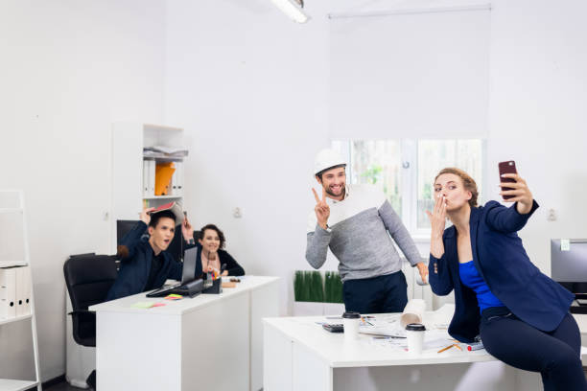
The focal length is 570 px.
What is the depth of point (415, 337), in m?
2.197
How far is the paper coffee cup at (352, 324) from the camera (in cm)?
238.1
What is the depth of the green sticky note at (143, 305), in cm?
312.1
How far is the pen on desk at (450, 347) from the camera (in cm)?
230.0
